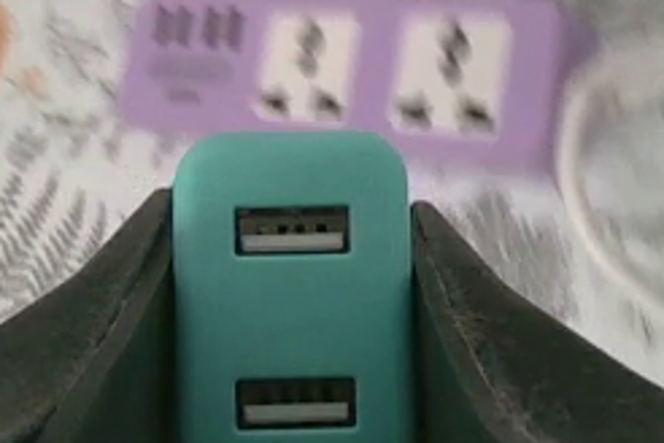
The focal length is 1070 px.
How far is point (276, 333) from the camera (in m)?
0.094
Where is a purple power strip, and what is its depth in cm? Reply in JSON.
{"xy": [457, 76], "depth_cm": 29.9}
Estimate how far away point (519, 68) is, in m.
0.289
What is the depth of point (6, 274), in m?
0.427
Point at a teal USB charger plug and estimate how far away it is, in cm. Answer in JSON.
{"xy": [290, 222], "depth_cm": 11.3}
